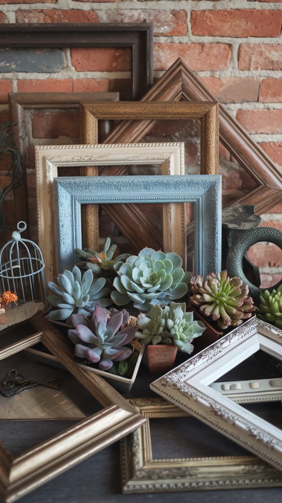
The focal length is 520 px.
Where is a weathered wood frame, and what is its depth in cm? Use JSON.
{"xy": [97, 159], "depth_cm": 101.2}
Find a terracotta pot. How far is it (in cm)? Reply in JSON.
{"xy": [161, 357], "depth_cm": 84.9}
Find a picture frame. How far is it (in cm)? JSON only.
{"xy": [141, 194], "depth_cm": 99.7}
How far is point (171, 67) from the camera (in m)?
1.053
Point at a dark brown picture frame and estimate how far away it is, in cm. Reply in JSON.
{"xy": [20, 130], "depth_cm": 108.8}
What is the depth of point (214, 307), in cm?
89.4
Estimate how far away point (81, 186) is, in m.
0.997
